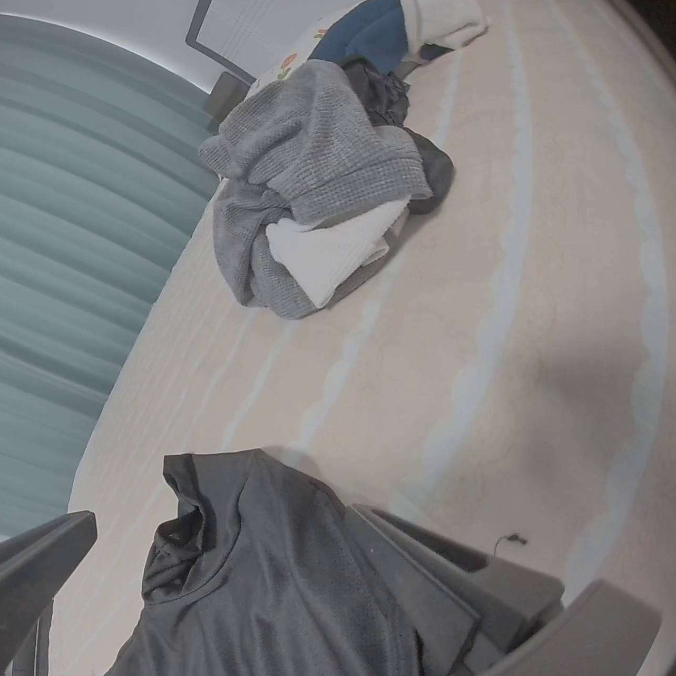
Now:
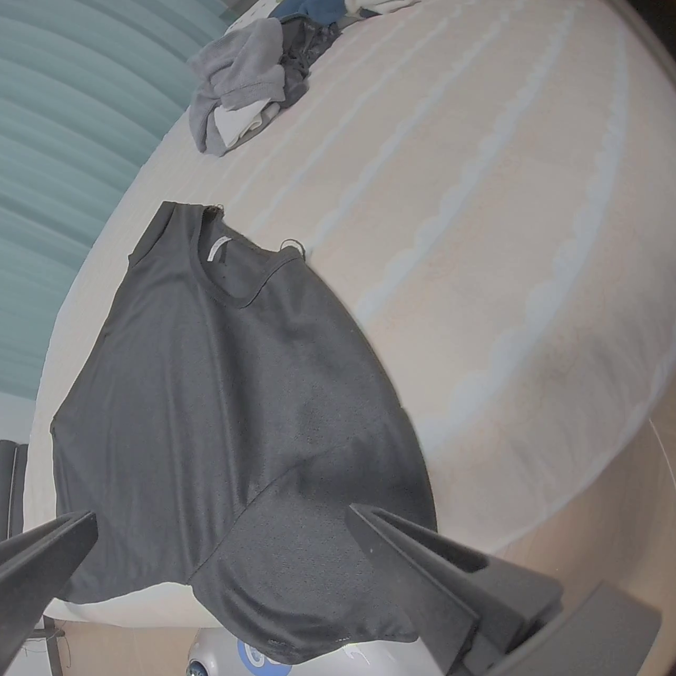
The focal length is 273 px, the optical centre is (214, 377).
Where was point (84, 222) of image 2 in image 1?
[95, 365]
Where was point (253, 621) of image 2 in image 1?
out of view
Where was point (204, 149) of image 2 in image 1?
[248, 301]
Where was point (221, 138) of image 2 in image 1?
[296, 286]
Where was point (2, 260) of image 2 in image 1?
[10, 407]
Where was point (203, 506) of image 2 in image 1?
out of view
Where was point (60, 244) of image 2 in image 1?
[72, 389]
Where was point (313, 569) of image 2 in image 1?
out of view
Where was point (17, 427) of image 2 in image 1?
hidden
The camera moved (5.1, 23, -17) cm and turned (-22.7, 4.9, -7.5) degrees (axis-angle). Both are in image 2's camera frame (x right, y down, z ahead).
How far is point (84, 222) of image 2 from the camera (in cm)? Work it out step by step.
Match in image 1: (95, 365)
Lens distortion: too large to triangulate
Depth: about 139.3 cm
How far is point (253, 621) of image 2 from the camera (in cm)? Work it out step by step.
Match in image 1: out of view, so can't triangulate
Depth: about 14.0 cm
